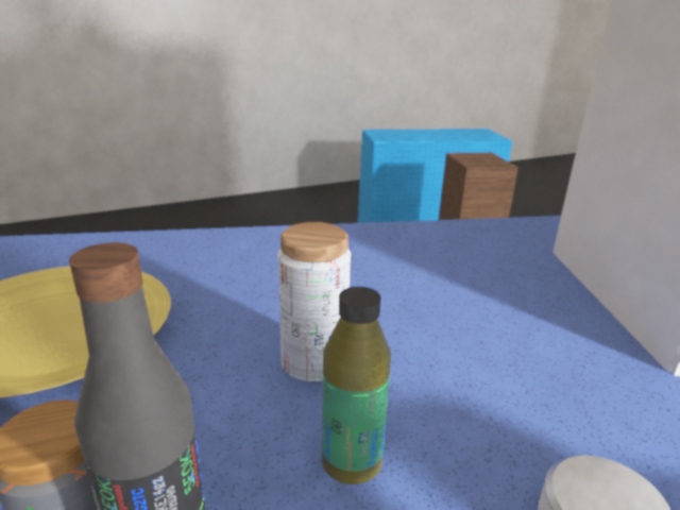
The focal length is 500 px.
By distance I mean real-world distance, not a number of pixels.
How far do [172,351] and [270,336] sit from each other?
108 mm

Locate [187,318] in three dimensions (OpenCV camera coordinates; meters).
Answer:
(-0.185, 0.077, 0.605)

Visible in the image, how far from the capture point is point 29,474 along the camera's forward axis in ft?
0.956

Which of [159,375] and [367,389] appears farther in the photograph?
[367,389]

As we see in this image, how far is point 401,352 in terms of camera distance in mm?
555

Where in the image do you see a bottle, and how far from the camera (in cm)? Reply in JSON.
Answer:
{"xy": [355, 389], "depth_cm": 35.5}

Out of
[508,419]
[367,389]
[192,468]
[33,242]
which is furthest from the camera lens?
[33,242]

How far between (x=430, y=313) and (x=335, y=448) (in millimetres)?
279

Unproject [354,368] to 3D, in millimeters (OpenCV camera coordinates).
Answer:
(10, 79, 349)

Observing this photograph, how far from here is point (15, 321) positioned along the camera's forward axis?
0.583m

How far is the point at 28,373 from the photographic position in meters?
0.501

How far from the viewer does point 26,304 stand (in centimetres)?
61.2

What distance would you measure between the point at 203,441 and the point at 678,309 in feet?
1.612

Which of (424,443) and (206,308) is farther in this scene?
(206,308)

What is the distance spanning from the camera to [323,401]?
0.382 m

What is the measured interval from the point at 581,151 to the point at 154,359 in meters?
0.669

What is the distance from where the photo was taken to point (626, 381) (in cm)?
51.9

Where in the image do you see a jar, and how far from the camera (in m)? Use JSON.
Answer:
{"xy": [44, 460], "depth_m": 0.295}

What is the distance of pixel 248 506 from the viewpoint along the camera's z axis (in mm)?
377
